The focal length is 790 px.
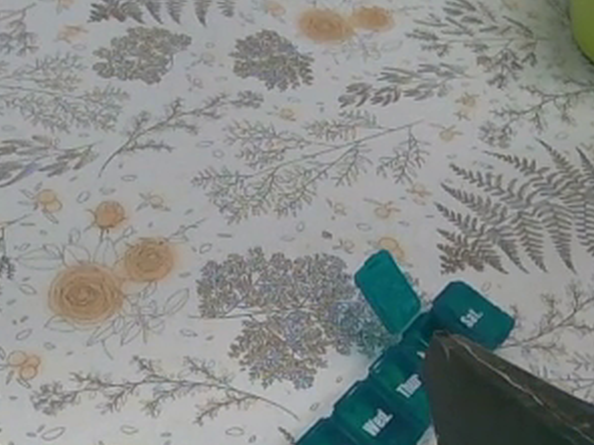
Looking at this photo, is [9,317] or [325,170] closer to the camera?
[9,317]

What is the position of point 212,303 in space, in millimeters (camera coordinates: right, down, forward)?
(-46, 44, 425)

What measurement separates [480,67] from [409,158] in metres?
0.116

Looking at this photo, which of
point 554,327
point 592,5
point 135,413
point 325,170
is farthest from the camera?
point 592,5

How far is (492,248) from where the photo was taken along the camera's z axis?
48.7cm

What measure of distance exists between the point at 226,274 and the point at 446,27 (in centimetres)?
29.2

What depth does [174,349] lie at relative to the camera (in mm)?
403

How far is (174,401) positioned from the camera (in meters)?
0.385

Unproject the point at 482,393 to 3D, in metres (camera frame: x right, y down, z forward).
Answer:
(0.028, 0.027, 0.125)

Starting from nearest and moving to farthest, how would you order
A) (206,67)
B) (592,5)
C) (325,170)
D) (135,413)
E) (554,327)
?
(135,413) → (554,327) → (325,170) → (206,67) → (592,5)

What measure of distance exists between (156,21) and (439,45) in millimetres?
209

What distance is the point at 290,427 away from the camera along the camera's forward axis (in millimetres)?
389

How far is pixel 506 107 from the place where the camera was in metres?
0.571

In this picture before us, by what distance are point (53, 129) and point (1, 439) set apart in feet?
0.674

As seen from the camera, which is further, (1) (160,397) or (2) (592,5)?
(2) (592,5)

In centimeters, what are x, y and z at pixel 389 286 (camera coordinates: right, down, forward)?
(4.6, 3.3, 41.0)

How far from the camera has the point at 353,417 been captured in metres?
0.371

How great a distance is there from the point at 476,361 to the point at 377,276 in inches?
10.92

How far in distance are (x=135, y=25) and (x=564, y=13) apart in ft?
1.112

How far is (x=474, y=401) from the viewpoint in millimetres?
129

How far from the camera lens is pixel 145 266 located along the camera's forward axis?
1.415ft

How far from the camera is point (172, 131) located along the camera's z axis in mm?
499

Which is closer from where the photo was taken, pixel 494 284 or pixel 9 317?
pixel 9 317
